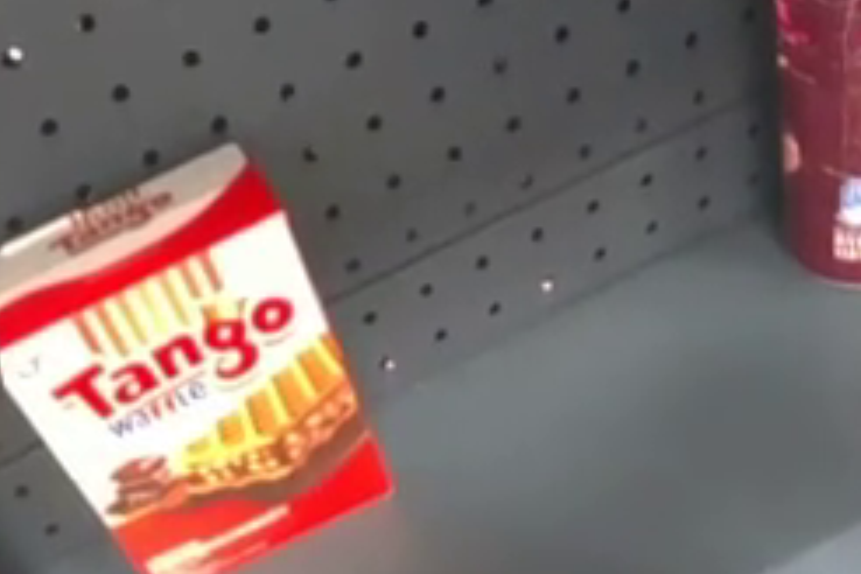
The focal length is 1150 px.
- I need to know whether the cracker box at (145, 309) is narrow enough for fingers that open to 4 centimetres. Is it? True or false?
= False
- The camera is staying still. Which way should the cracker box at (145, 309) move so it's centred from side to side in the photo?
= right
